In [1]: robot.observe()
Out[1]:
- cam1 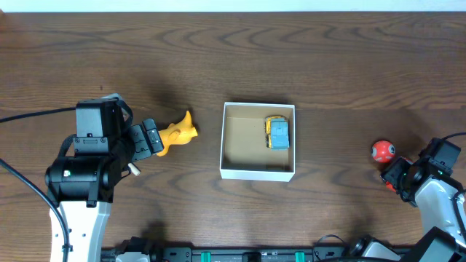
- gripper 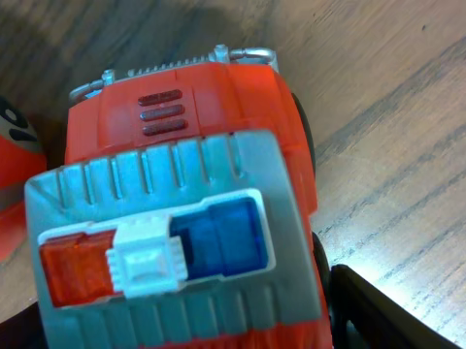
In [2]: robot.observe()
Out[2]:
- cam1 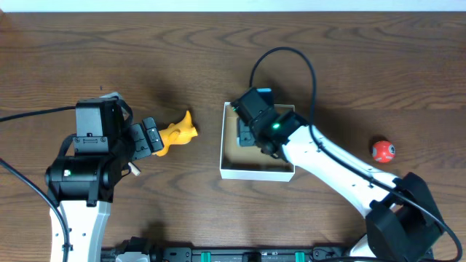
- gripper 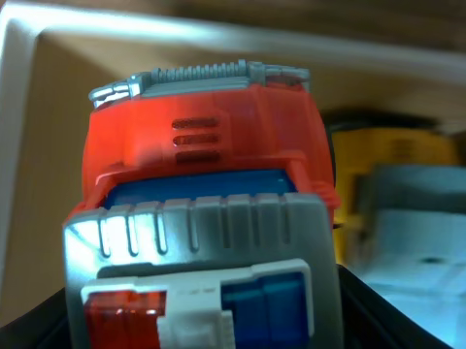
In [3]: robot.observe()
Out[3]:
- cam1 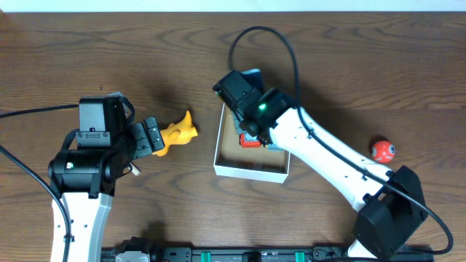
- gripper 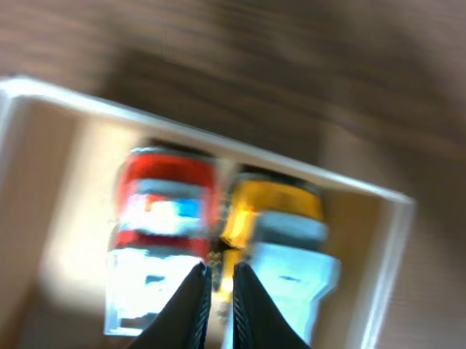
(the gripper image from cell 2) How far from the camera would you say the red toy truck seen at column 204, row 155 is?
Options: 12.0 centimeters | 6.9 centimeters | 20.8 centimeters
6.9 centimeters

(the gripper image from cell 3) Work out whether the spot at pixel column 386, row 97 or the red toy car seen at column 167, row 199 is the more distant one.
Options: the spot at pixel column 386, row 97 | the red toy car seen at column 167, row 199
the spot at pixel column 386, row 97

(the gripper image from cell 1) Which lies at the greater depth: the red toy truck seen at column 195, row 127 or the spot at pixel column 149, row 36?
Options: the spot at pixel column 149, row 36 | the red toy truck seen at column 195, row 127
the spot at pixel column 149, row 36

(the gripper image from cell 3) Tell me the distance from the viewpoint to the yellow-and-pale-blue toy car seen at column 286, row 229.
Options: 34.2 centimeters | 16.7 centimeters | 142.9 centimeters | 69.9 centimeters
16.7 centimeters

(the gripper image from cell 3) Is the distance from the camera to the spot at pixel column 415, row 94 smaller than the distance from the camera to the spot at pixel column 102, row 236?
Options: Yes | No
No

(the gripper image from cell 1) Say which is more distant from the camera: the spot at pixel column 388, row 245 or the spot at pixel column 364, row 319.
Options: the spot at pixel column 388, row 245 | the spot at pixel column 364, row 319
the spot at pixel column 388, row 245

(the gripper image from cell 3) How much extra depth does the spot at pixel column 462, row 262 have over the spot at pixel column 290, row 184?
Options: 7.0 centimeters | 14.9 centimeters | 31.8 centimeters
7.0 centimeters

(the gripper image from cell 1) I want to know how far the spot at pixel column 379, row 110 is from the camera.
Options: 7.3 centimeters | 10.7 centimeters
10.7 centimeters

